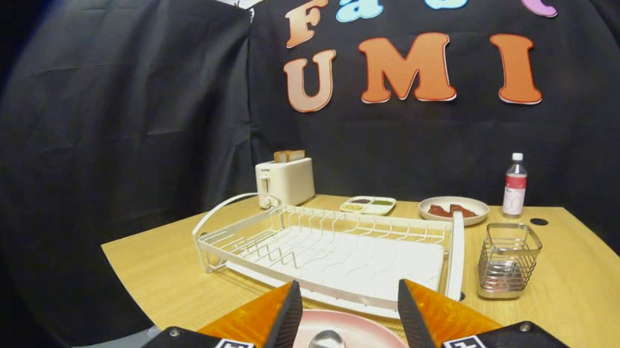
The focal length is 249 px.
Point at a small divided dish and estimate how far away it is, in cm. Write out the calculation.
Position in the image: (368, 204)
Opposite edges: (342, 203), (393, 207)
Size in pixels = sqrt((393 - 342)**2 + (207 - 203)**2) = 51 px
Real size ~ 16.4 cm
Depth = focal length * real size / size in pixels = 249 * 16.4 / 51 = 80.1 cm
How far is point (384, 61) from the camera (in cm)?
82.3
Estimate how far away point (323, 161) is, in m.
1.035
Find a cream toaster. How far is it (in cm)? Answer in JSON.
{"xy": [284, 180], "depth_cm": 69.9}
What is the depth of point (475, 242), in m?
0.487
